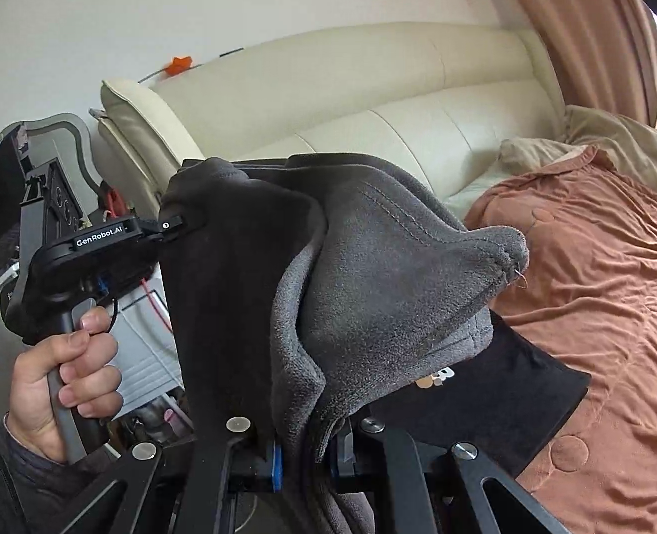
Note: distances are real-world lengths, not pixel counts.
The estimated distance from the spot at pixel 270,482 to the spot at pixel 226,455 is 1.3 cm.
Along the camera's viewing axis, the spot at pixel 226,455 is 6.4 cm out.
The camera's distance to the spot at pixel 270,482 comes out to 6.3 cm.
Relative to the camera, the spot at pixel 449,260 sits at a depth of 9.4 cm.
Measured point to point, the spot at pixel 234,94 and the spot at pixel 446,523 are 70.8 cm apart.
